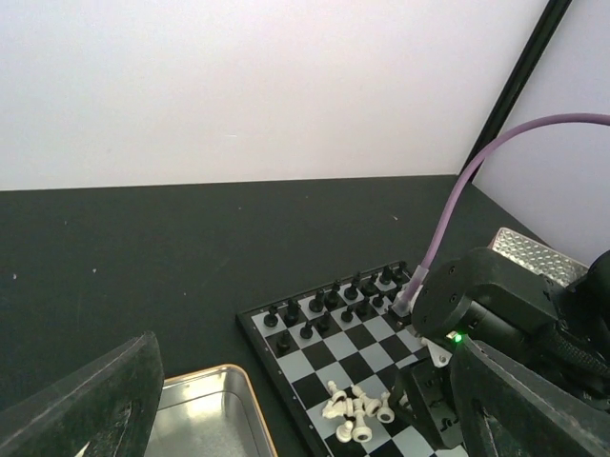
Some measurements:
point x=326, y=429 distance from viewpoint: 366 mm.
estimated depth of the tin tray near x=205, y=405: 372 mm.
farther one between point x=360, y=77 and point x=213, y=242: Point x=360, y=77.
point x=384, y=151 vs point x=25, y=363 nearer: Point x=25, y=363.
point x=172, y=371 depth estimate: 397 mm.
